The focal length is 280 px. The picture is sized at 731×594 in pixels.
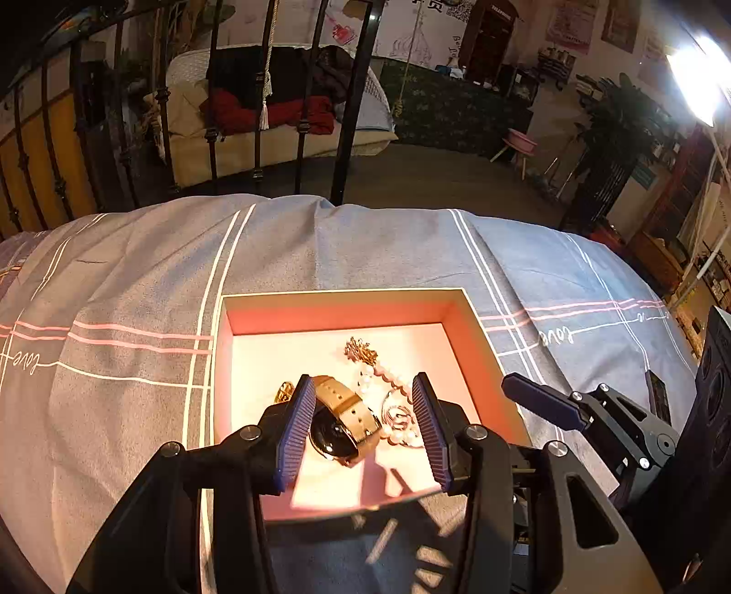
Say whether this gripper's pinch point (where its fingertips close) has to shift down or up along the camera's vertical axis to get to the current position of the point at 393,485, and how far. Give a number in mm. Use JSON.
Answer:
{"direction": "down", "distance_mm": 88}

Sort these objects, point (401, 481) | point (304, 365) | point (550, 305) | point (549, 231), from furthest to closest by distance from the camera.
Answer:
point (549, 231) → point (550, 305) → point (304, 365) → point (401, 481)

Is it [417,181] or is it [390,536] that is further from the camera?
[417,181]

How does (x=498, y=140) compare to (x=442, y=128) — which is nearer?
(x=442, y=128)

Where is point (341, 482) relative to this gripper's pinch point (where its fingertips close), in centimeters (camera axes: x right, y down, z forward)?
(-1.5, 8.2, 3.2)

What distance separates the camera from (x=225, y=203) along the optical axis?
0.986 ft

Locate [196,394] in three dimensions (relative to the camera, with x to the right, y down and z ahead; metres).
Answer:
(-0.125, 0.064, 0.174)

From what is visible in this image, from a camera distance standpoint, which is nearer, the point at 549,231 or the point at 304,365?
the point at 304,365

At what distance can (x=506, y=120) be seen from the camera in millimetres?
2079

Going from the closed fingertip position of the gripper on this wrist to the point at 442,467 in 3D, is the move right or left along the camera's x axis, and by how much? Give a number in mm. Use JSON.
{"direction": "right", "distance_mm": 23}

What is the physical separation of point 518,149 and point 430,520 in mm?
2902

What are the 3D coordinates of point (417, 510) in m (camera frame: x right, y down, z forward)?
(0.036, 0.138, 0.153)

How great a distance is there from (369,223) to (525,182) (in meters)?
2.717

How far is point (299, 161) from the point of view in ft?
2.113

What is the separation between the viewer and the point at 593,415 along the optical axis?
10.6 centimetres

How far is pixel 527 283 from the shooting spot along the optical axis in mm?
324

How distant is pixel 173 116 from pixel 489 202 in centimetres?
189.6

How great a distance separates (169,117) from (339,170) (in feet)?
2.851

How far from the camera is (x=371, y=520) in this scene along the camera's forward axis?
0.145 metres

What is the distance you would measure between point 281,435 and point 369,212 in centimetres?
33.5

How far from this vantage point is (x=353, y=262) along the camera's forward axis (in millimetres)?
287

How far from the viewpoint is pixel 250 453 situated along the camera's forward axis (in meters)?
0.066

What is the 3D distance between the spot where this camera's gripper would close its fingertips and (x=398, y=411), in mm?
86

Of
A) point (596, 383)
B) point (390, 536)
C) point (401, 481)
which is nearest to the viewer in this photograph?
point (390, 536)

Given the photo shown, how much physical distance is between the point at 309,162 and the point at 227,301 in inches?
60.74

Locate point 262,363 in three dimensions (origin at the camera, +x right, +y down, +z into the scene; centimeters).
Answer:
(-7.9, 4.3, 20.4)

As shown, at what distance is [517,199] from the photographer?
186.0cm
